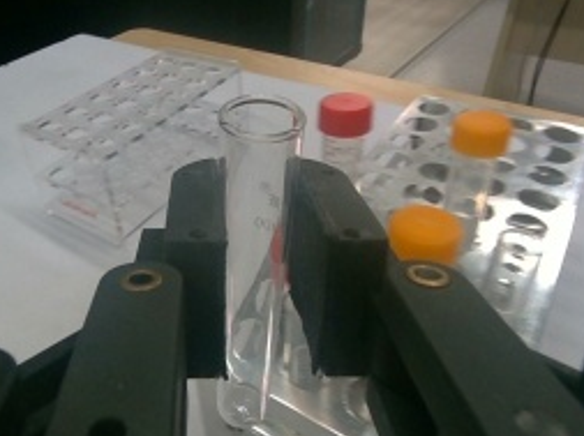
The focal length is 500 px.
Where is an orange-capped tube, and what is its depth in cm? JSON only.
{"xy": [425, 224], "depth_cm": 14.7}
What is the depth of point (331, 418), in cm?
16.2
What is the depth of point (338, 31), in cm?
192.7
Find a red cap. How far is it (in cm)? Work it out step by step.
Location: (347, 107)
Edge pixels: (319, 115), (370, 115)
Size in the image = 370 - 319 = 51 px
Actual size ≈ 1.9 cm
Distance from the camera = focal length · actual size / size in the image = 500 · 1.9 / 51 = 18.6 cm
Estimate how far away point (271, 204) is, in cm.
9.1
